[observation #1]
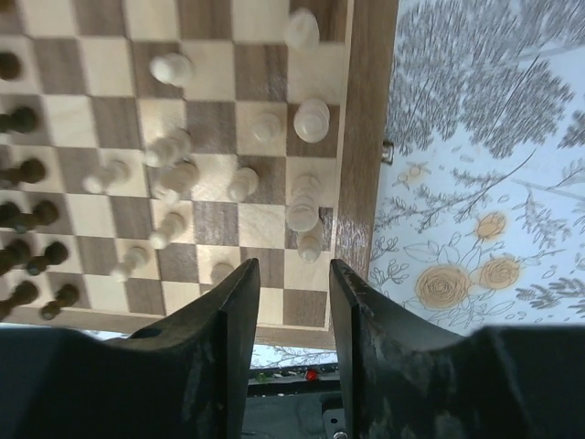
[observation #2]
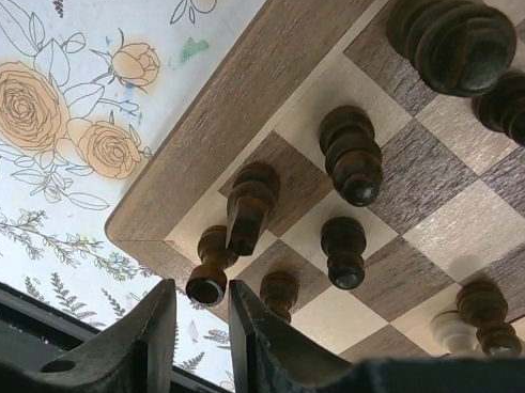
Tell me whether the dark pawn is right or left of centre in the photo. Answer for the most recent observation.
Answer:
right
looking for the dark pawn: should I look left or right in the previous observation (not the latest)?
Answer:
left
